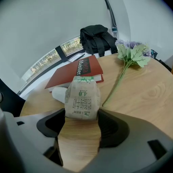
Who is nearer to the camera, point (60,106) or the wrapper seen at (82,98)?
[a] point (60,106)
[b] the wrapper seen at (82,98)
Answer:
b
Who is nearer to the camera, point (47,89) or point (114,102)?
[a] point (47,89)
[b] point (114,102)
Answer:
b
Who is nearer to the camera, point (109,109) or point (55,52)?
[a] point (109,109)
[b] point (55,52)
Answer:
a
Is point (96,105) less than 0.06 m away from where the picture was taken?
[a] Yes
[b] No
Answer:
b
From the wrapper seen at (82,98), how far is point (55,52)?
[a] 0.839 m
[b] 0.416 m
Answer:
a
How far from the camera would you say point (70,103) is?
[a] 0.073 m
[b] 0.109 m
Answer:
b
